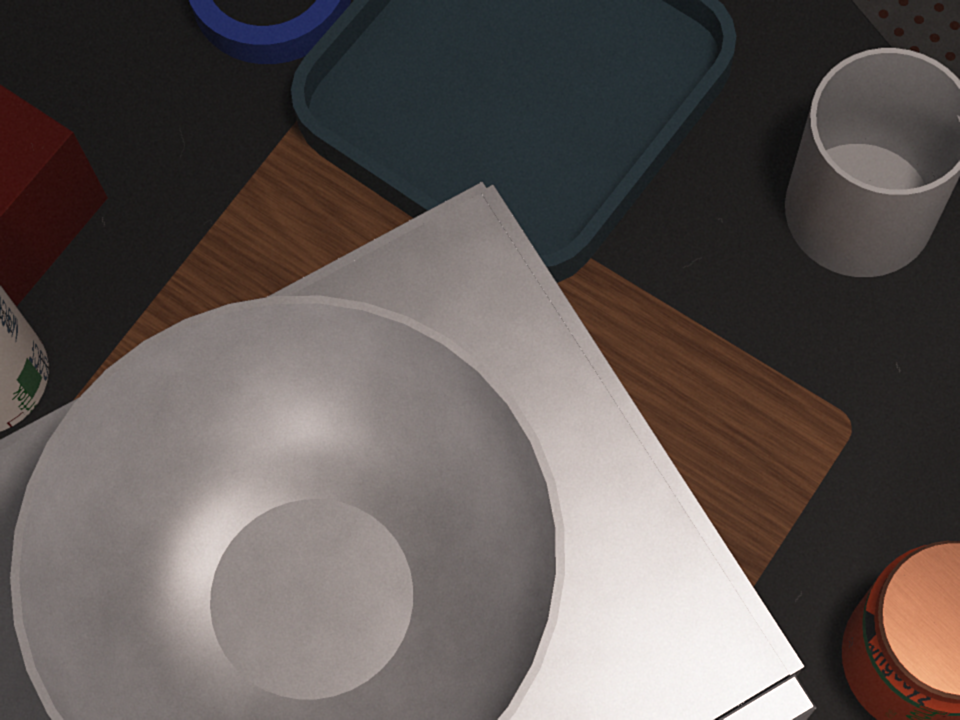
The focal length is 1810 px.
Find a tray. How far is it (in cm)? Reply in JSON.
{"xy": [515, 104], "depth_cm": 111.4}
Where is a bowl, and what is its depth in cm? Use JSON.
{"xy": [289, 528], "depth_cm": 67.3}
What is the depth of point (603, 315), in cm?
106.7
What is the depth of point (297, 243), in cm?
109.0
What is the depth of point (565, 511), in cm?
67.5
